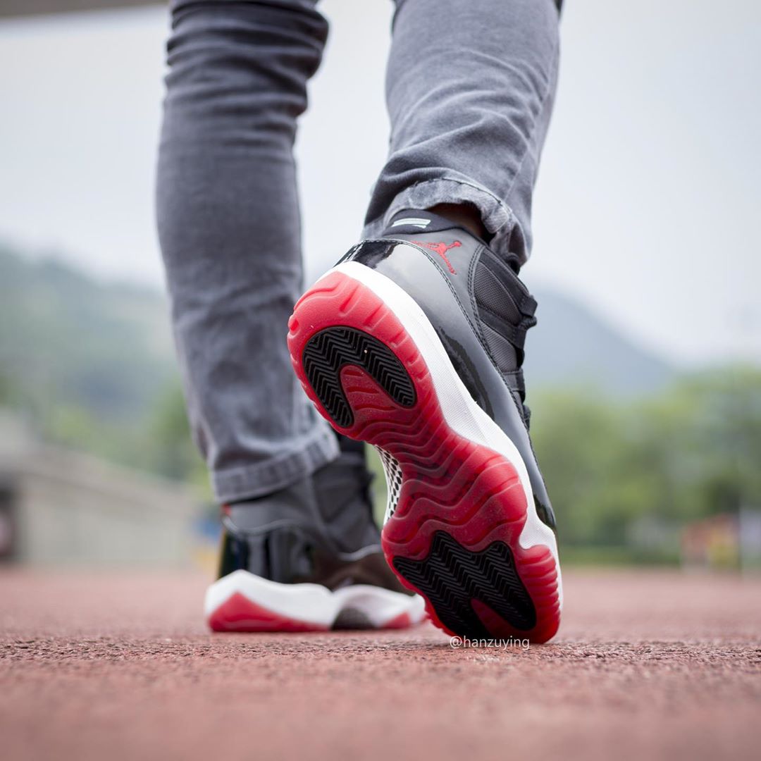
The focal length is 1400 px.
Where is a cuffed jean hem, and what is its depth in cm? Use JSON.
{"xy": [454, 194], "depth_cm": 92.1}
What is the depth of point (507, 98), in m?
0.956
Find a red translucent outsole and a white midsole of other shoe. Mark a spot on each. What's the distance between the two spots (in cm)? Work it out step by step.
Red translucent outsole: pixel (428, 455), depth ≈ 89.1 cm
White midsole of other shoe: pixel (454, 396), depth ≈ 88.9 cm
Offset in the image plane ≈ 4.1 cm
Depth offset = 89.1 - 88.9 = 0.2 cm
Distance = √(offset in the image plane² + depth offset²) = √(4.1² + 0.2²) = 4.1 cm
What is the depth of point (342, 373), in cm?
89.0
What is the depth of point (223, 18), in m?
1.127
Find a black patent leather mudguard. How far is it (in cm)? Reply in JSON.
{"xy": [457, 328], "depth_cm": 90.1}
